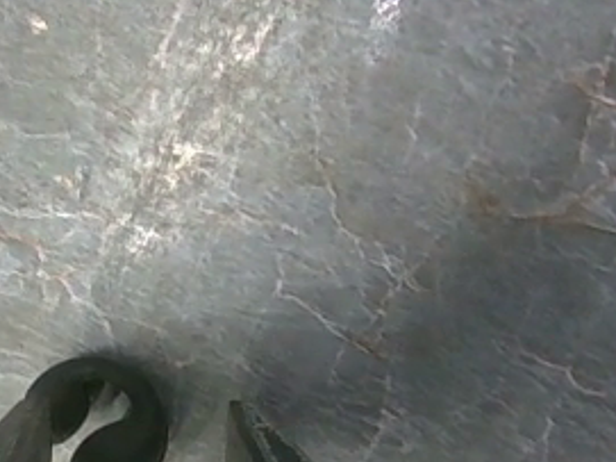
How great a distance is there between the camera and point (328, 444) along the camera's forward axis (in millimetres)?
147

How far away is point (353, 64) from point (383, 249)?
27mm

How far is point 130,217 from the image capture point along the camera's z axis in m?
0.148

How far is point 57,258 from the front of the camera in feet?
0.504

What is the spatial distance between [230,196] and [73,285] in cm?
3.5

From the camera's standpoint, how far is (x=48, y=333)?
0.518 feet

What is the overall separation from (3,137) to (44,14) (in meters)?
0.023

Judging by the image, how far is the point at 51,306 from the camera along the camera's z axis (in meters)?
0.156

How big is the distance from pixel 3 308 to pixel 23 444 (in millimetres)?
50

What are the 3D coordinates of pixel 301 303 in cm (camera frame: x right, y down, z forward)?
(-0.1, 1.2, 14.3)

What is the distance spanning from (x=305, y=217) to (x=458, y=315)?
2.7 cm

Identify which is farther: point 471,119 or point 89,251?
point 89,251

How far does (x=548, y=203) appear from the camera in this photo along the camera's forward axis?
0.131 m

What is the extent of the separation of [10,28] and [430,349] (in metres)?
0.086

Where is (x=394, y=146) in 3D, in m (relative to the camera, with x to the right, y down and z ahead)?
(0.012, -0.012, 0.134)

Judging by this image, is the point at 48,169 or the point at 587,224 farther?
the point at 48,169

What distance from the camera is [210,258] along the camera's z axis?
14.6cm

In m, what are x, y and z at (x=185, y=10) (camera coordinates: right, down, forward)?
(-0.019, -0.034, 0.138)

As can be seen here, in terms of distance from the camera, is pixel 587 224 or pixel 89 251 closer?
pixel 587 224

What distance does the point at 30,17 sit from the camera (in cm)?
14.5

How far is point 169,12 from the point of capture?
13.9 cm
